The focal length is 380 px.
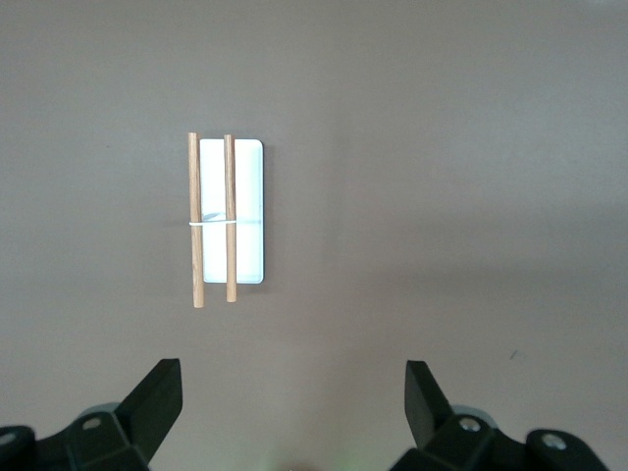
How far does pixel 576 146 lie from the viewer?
2.027 feet

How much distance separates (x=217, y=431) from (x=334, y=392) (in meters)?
0.232

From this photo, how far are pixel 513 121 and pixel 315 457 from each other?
2.261ft

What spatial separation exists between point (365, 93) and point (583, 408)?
68.0cm

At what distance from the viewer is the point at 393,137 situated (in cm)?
62.2

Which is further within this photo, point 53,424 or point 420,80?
point 53,424

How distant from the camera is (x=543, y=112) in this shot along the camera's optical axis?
24.06 inches

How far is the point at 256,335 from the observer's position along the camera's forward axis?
67.5 centimetres

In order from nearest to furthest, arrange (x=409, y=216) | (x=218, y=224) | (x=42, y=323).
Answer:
(x=218, y=224), (x=409, y=216), (x=42, y=323)

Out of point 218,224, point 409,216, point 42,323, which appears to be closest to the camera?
point 218,224

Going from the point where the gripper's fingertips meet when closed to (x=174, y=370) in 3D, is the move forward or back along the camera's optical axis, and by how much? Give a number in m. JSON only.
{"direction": "back", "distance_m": 0.019}

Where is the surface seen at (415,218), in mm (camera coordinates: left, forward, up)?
(-166, 640, 36)

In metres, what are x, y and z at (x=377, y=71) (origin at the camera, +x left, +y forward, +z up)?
(-0.097, 0.607, 0.270)

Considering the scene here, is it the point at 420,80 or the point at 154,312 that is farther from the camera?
the point at 154,312

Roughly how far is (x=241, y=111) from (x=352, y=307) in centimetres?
38.0

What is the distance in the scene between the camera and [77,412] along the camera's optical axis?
0.705 metres

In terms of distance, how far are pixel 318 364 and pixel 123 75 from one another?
0.591m

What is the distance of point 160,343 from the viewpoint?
68.2 cm

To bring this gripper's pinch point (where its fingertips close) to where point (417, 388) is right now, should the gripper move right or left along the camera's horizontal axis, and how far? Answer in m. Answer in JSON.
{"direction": "right", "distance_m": 0.044}

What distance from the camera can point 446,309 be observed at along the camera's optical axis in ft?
2.170

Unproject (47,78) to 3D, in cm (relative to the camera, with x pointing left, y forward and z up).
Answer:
(44.3, 61.9, 26.4)

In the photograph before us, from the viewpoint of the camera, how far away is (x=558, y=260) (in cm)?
64.5

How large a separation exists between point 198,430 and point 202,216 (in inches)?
15.92

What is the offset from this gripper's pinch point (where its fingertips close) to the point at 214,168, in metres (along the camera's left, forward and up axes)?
(0.154, 0.445, 0.177)

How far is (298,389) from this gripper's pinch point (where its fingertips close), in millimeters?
565

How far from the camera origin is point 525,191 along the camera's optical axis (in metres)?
0.630

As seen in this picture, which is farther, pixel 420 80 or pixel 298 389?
pixel 298 389
